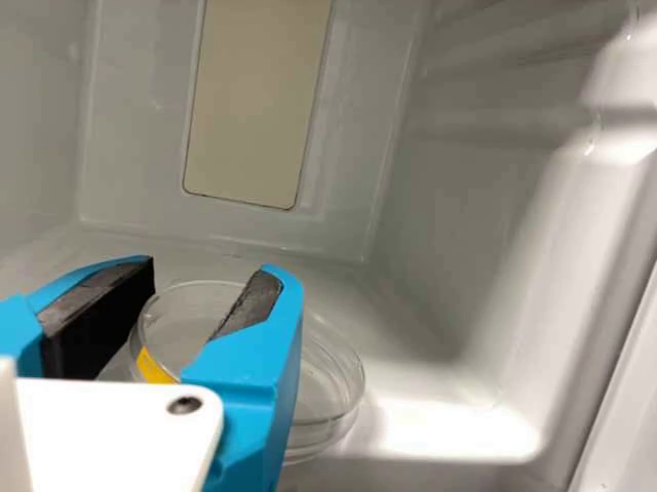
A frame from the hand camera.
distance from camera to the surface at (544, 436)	7.1 in
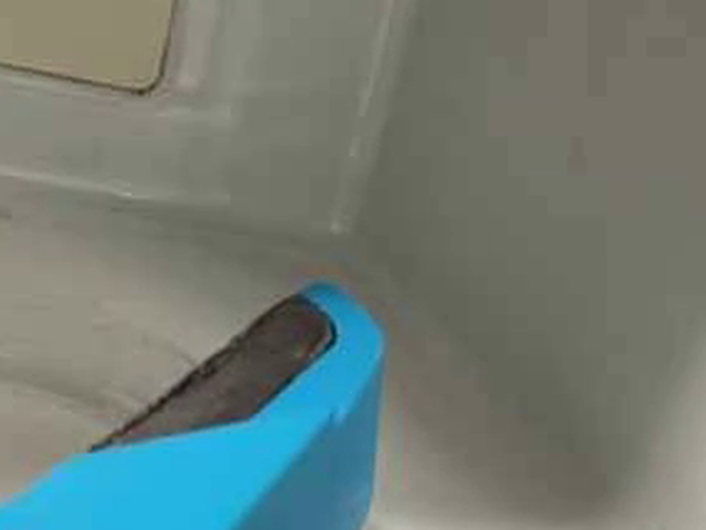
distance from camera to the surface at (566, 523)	8.2 in
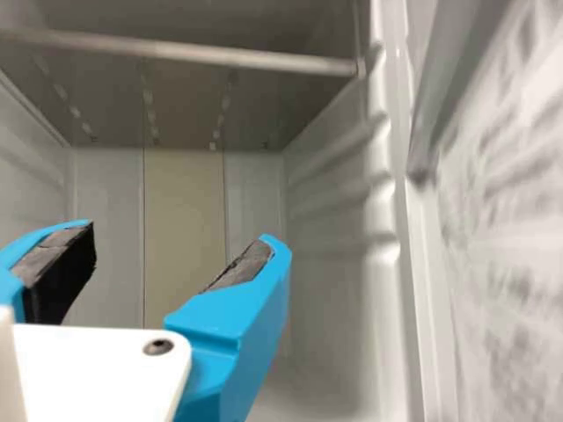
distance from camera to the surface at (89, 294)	17.8 in
